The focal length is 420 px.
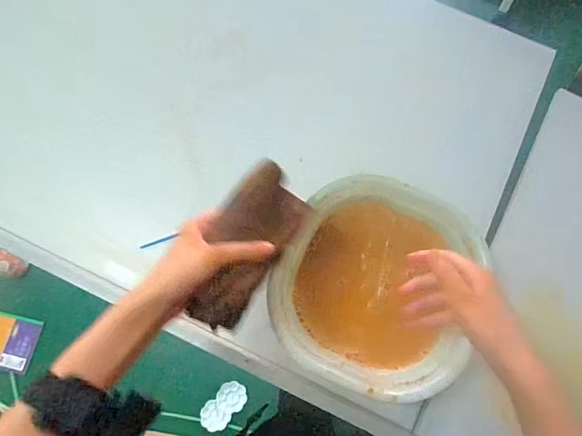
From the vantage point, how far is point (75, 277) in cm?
58.5

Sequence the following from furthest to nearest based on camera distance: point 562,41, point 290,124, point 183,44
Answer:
point 562,41, point 290,124, point 183,44

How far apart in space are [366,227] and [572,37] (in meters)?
1.418

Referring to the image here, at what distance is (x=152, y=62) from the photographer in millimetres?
940

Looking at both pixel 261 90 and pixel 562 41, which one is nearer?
pixel 261 90

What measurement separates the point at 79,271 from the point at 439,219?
1.575 feet

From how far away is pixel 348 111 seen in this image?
39.16 inches

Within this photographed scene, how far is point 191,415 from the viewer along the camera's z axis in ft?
3.929

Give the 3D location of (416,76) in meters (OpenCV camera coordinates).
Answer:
(0.266, -0.299, 0.863)

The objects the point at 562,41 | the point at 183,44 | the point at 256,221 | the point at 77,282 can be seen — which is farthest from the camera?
the point at 562,41

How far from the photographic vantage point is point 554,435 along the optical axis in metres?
0.280

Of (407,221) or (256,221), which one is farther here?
(407,221)

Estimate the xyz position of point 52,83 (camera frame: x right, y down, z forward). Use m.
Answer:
(-0.465, -0.263, 0.861)

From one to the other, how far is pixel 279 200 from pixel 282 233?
0.036 meters

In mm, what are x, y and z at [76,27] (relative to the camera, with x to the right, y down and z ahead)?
(-414, -372, 850)

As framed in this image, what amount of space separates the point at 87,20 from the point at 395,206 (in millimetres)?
732

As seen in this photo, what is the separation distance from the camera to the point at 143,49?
0.920m

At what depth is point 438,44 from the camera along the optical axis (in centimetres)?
81.0

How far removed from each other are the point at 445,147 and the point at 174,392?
37.96 inches

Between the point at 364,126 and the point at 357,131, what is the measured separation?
0.082 feet

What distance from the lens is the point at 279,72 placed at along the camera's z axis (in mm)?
1033

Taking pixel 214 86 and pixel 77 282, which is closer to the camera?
pixel 77 282

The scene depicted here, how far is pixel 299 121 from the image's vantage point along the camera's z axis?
106.5 centimetres
